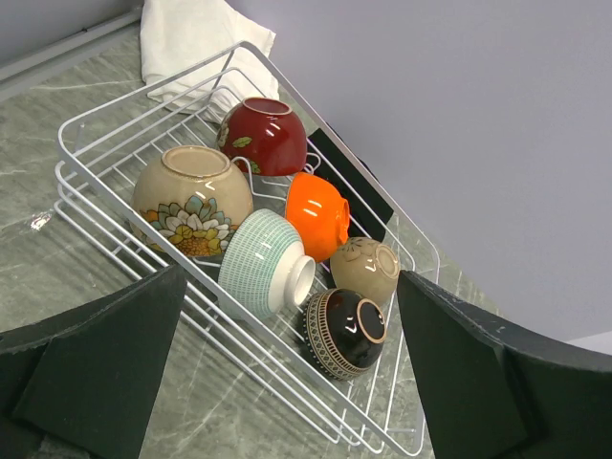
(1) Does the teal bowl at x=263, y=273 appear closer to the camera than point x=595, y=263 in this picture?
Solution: Yes
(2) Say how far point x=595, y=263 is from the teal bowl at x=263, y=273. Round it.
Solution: ~80 centimetres
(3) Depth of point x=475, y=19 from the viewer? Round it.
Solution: ~56 centimetres
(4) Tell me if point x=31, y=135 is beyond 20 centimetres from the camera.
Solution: Yes
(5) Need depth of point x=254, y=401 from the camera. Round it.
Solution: ~38 centimetres
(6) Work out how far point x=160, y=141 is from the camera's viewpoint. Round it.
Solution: ~45 centimetres
